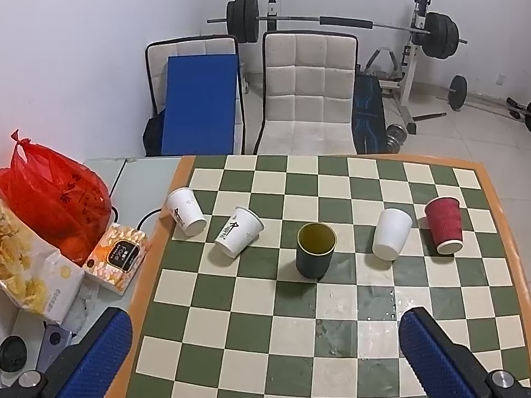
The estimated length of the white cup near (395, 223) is 10.9 cm.
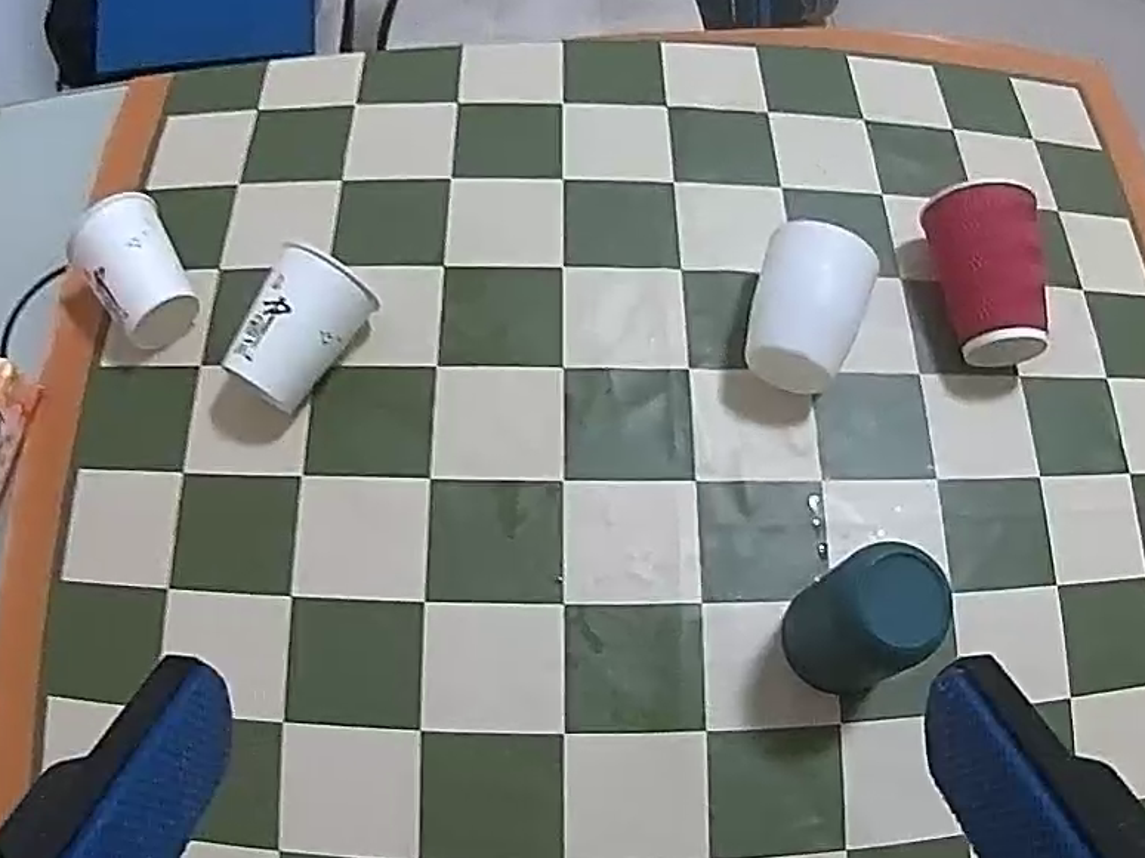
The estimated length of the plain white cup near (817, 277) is 10.6 cm.
